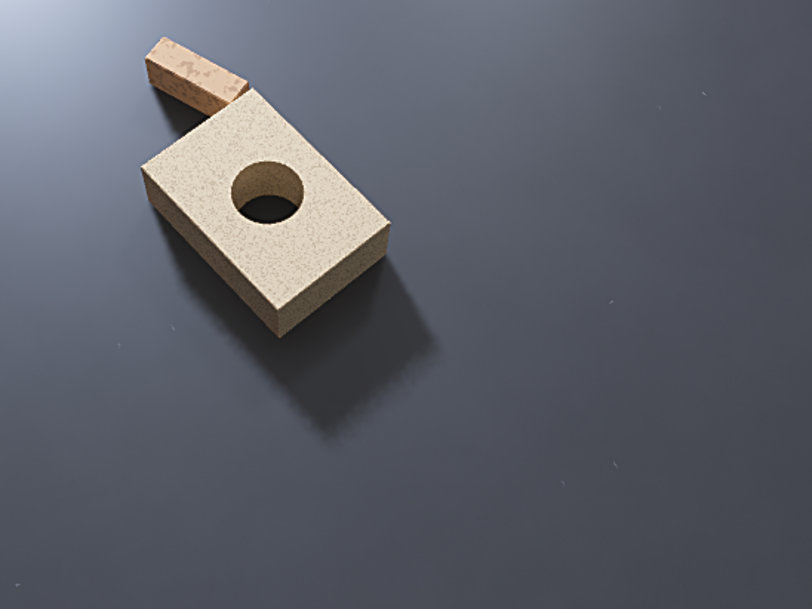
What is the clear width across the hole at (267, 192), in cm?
3.6

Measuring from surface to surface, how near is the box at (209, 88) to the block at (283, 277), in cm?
0.5

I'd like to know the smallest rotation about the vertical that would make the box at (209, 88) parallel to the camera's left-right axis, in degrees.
30

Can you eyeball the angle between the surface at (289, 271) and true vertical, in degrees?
90

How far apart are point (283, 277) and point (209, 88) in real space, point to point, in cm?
12.2

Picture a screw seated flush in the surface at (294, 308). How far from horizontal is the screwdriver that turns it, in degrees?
1

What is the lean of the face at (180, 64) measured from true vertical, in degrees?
90

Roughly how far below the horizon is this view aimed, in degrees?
64

